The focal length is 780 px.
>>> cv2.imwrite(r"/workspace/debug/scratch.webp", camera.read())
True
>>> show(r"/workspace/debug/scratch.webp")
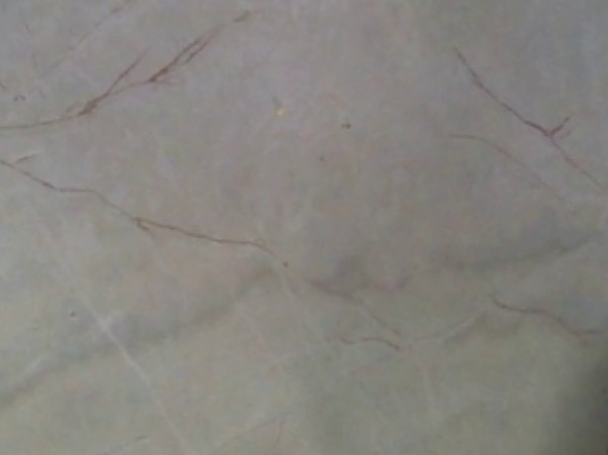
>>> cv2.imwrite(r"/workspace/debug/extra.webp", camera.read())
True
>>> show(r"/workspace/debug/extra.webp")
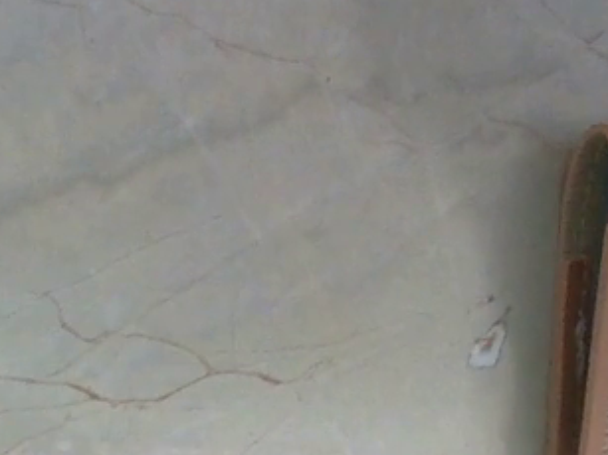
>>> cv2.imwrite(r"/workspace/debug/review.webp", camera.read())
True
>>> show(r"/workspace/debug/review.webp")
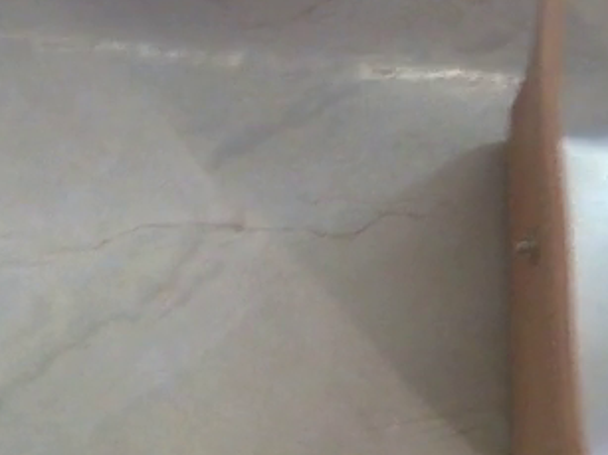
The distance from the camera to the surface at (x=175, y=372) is 18.7 cm.
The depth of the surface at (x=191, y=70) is 21.2 cm.
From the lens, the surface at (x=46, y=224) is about 18.9 cm away.
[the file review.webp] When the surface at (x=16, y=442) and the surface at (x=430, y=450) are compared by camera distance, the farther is the surface at (x=430, y=450).
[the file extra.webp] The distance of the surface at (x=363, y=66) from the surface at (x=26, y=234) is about 5.7 cm.
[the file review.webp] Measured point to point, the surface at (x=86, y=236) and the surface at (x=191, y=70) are 5.5 cm apart.
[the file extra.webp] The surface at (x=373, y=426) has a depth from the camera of 13.1 cm.
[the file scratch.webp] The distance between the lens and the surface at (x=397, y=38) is 9.3 cm.
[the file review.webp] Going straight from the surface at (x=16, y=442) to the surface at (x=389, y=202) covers 11.4 cm.
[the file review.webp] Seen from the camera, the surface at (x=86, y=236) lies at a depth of 19.1 cm.
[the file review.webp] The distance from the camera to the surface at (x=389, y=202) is 21.7 cm.
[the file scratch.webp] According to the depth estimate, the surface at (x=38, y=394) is 8.9 cm from the camera.
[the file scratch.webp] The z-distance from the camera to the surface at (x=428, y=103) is 9.5 cm.
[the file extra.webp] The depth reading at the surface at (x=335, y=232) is 12.4 cm.
